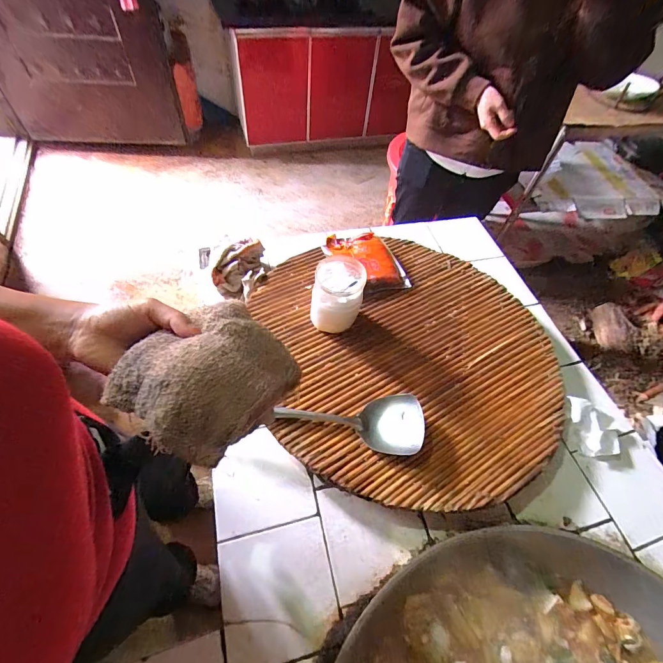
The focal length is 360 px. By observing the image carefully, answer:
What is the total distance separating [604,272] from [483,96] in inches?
58.81

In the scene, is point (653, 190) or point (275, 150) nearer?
point (653, 190)

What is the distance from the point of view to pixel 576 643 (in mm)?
508

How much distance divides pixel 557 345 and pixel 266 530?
66.0cm

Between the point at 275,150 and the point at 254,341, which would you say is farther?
the point at 275,150

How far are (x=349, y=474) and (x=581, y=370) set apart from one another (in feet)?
1.732

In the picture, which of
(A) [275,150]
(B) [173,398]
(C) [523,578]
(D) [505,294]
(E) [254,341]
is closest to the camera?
(B) [173,398]

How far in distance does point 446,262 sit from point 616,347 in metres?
1.429

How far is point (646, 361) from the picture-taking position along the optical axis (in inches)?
64.68

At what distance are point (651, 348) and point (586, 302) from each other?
342 mm

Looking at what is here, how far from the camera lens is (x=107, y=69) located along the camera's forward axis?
6.460 ft

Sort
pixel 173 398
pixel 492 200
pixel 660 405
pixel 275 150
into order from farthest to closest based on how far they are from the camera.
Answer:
pixel 275 150 > pixel 660 405 > pixel 492 200 > pixel 173 398

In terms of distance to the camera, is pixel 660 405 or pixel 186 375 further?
pixel 660 405

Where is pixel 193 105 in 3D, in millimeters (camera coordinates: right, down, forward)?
(-822, -1343, 2148)

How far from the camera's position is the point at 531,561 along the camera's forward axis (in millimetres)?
549

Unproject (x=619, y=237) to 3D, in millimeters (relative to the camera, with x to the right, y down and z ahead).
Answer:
(1649, -535, 2066)

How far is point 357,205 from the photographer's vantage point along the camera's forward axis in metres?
2.251

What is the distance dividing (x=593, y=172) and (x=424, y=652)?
2.206 metres

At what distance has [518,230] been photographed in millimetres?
2169

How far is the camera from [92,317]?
13.24 inches

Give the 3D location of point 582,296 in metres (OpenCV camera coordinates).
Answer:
(1.296, -0.180, 1.867)

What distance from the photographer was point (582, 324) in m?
1.827

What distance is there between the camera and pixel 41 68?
2.020 meters
